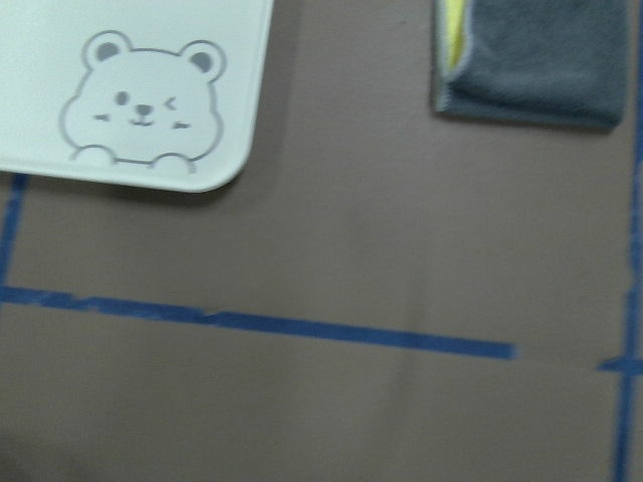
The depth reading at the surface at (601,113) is 29.7 centimeters.
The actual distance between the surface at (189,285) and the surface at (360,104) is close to 16.0 centimeters.
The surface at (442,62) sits 30.2 centimeters from the camera.
